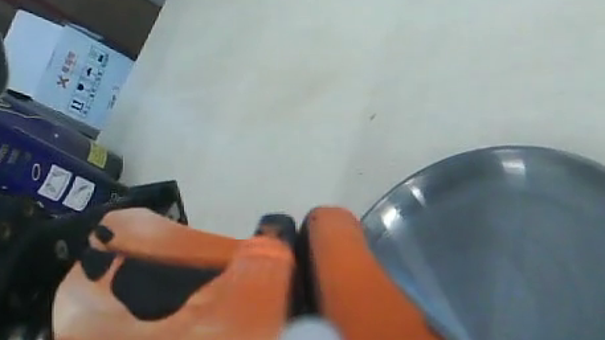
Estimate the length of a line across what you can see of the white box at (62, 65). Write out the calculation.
True span: about 20.3 cm
Endpoints: (45, 103), (79, 29)
Apparent span = sqrt((79 - 45)^2 + (103 - 29)^2) = 81 px
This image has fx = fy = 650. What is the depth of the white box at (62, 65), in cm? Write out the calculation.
Distance from the camera = focal length * true span / apparent span = 650 * 20.3 / 81 = 162.9 cm
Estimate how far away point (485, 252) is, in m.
0.412
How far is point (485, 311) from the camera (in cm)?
39.5
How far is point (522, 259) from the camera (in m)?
0.393
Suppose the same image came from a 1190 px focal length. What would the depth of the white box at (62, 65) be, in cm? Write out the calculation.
Distance from the camera = focal length * true span / apparent span = 1190 * 20.3 / 81 = 298.2 cm
